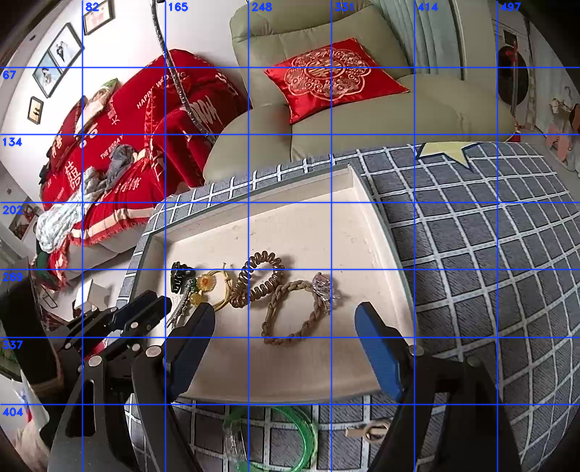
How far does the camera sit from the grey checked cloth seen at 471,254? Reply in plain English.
Roughly 15.3 cm from the viewpoint.
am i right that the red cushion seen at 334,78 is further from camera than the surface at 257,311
yep
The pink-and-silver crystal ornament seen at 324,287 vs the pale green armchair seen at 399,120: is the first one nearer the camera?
yep
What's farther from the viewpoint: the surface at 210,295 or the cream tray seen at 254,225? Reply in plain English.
My answer is the cream tray seen at 254,225.
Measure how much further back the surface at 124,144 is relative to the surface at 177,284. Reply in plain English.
Roughly 87.0 cm.
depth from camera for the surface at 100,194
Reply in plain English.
About 106.8 cm from the camera.
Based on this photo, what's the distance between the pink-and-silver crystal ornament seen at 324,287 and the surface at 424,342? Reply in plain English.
9.6 cm or so.
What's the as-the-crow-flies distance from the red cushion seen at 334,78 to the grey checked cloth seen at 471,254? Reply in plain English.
68.6 cm
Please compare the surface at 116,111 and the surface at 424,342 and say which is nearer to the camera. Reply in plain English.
The surface at 424,342 is closest.
